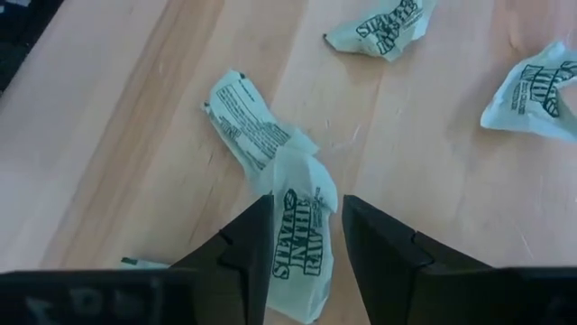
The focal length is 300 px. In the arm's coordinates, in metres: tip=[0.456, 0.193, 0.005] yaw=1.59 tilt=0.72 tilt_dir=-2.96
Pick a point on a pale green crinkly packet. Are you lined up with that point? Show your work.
Pale green crinkly packet: pixel (299, 236)
Spot straight below the gripper: (316, 210)
Offset right in the image ≈ -0.006 m
Offset up in the image ≈ -0.009 m
Image right, in the arm's axes = (cos(yaw), sin(yaw)) = (cos(1.59), sin(1.59)) = (-0.019, 1.000)
Image up, in the arm's axes = (-sin(yaw), cos(yaw)) = (-1.000, -0.019)
Move = offset right × image right + offset up × image up = -0.006 × (-0.019, 1.000) + (-0.009) × (-1.000, -0.019) = (0.009, -0.006) m
Target = tip + move = (0.456, 0.193) + (0.009, -0.006) = (0.465, 0.187) m
Distance to move = √(0.009² + (-0.006)²) = 0.011 m
Lined up (within 0.02 m)? 0.011 < 0.02, so yes
